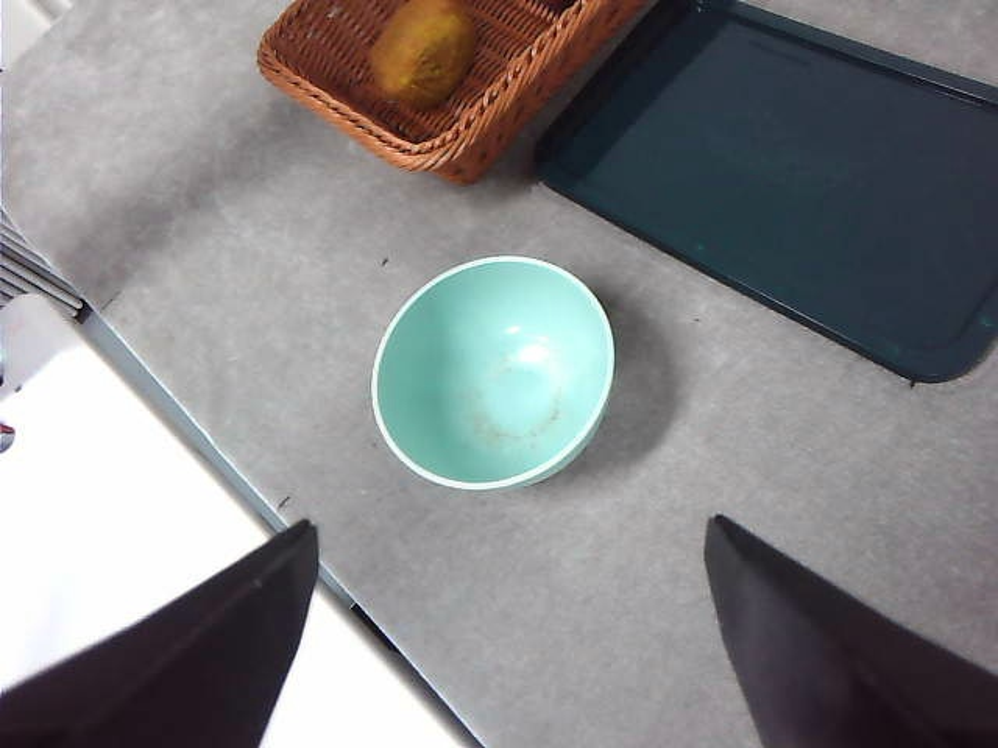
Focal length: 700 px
> After a horizontal flip (left swapped with right), which half of the image would the part of the plate near x=796, y=173 be in, right or left?
a. left
b. right
a. left
> If the gripper and the yellowish fruit were listed in the camera's left-to-right order, would the yellowish fruit come first?
a. yes
b. no
a. yes
